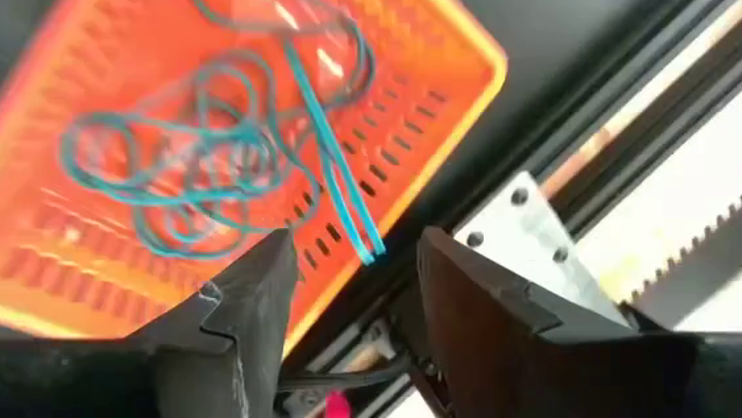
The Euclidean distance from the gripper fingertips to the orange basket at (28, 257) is 11.2 centimetres.
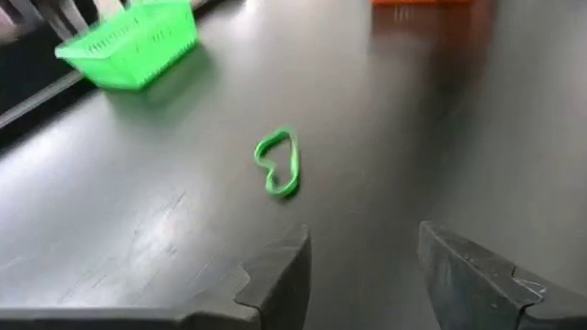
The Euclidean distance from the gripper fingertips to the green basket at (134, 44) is 42.8 centimetres.
